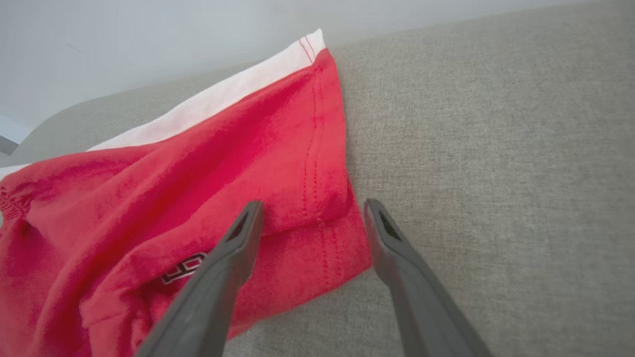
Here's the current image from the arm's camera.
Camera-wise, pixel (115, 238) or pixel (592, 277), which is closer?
Pixel (592, 277).

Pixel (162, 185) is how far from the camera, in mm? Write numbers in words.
One hundred fifty-five millimetres.

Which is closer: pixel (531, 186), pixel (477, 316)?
Pixel (477, 316).

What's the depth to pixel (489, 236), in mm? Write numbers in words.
One hundred seven millimetres.

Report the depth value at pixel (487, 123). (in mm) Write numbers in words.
One hundred thirty-seven millimetres.

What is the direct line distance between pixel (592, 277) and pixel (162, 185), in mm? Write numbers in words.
Two hundred twelve millimetres.

